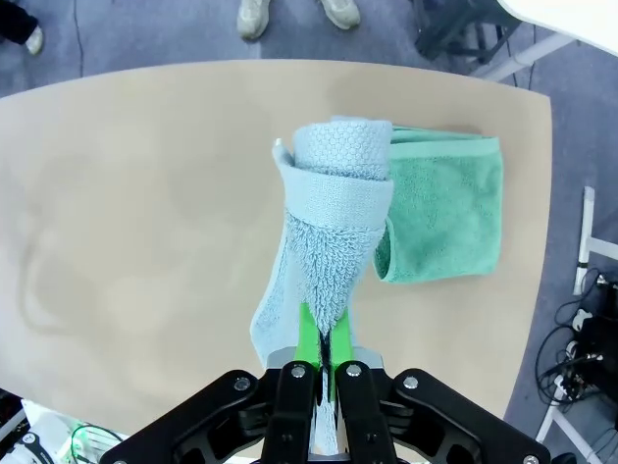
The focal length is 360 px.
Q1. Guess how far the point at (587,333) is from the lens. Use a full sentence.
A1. From the viewpoint of this photo, the point at (587,333) is 1239 mm away.

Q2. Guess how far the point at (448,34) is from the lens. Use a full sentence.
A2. From the viewpoint of this photo, the point at (448,34) is 1031 mm away.

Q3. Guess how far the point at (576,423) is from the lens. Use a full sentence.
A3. From the viewpoint of this photo, the point at (576,423) is 1437 mm away.

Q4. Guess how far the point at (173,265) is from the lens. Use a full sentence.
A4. From the viewpoint of this photo, the point at (173,265) is 458 mm away.

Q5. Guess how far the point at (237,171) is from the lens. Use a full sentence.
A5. From the viewpoint of this photo, the point at (237,171) is 439 mm away.

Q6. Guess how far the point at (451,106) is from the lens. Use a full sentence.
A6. From the viewpoint of this photo, the point at (451,106) is 419 mm away.

